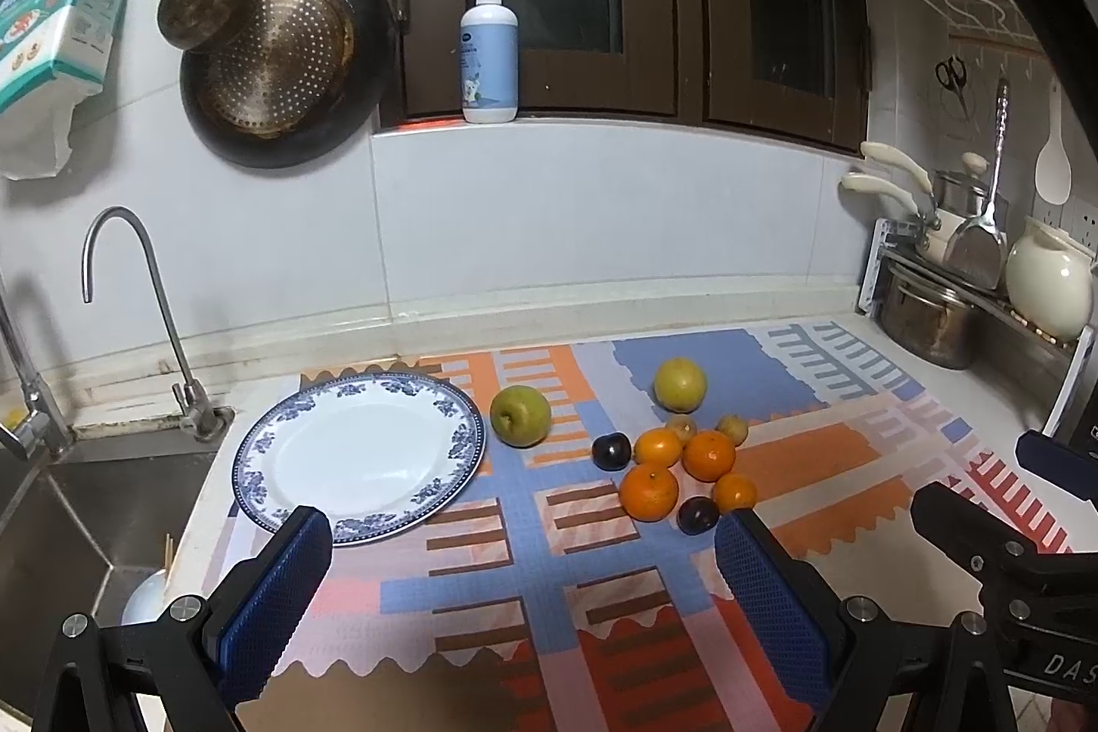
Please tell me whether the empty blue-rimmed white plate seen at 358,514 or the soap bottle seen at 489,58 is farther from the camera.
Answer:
The soap bottle.
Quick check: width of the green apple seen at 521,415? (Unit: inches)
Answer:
Approximately 1.9 inches.
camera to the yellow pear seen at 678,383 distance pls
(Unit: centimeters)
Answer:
Approximately 39.2 centimeters.
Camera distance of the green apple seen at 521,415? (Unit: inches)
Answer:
Approximately 14.1 inches.
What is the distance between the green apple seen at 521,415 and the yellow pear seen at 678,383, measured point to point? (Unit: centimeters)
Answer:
Approximately 14.4 centimeters.
